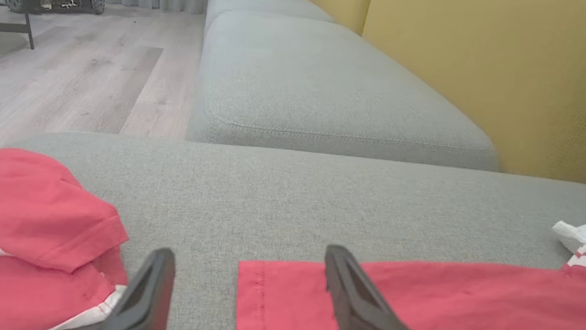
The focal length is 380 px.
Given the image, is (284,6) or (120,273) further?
(284,6)

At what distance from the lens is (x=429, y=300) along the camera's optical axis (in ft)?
0.869

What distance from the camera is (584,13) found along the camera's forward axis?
27.06 inches

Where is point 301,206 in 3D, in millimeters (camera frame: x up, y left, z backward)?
(-39, -8, -352)

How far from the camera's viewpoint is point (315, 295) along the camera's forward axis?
0.806 ft

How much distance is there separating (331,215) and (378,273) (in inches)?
3.47

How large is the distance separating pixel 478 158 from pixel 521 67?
0.672 ft

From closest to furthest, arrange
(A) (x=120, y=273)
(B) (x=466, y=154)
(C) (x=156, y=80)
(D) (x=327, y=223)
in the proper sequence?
(A) (x=120, y=273) < (D) (x=327, y=223) < (B) (x=466, y=154) < (C) (x=156, y=80)

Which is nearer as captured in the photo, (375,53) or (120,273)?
(120,273)

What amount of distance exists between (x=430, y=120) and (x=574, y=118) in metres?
0.218

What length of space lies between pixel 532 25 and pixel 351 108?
14.91 inches

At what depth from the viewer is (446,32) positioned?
1.052 metres

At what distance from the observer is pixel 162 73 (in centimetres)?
187.6

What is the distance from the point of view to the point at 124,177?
1.163ft

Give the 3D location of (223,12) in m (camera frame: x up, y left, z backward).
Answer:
(0.561, 0.262, -1.495)

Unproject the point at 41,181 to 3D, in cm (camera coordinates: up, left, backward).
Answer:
(-1.0, 16.8, -23.7)

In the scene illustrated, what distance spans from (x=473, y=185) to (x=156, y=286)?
0.446 m

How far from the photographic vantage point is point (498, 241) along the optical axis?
355 mm

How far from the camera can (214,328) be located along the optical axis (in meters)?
0.219

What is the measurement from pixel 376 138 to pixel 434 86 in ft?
1.573

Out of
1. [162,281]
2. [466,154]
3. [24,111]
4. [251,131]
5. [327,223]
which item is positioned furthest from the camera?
[24,111]

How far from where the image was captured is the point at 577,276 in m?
0.313

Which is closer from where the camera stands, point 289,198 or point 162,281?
point 162,281
